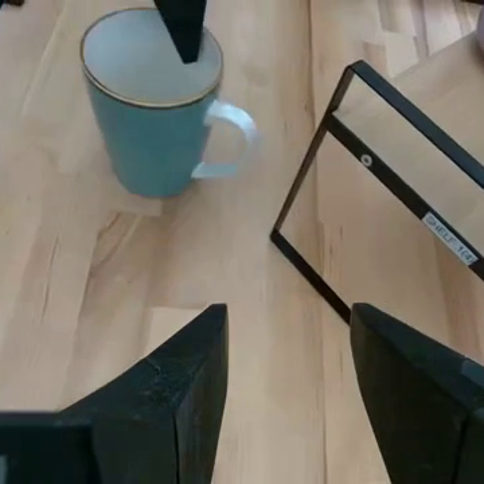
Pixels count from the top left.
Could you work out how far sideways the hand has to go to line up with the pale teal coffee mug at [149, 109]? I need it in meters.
0.077m left
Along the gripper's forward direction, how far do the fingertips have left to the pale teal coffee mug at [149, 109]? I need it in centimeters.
19.0cm
